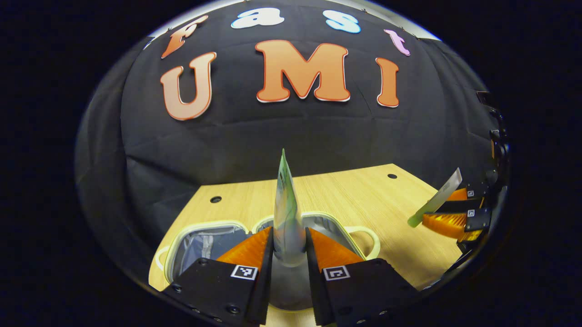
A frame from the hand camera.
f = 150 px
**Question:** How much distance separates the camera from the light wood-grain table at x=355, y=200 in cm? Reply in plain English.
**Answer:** The depth is 52.4 cm.

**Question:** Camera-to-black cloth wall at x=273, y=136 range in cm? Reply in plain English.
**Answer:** The depth is 57.6 cm.

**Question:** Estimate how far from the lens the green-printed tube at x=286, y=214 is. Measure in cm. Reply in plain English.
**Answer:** It's roughly 10.6 cm from the lens.

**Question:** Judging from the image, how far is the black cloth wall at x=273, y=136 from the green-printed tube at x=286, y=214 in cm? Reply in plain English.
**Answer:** Looks like 50.9 cm.

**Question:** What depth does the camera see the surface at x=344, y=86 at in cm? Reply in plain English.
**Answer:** Close to 47.5 cm.

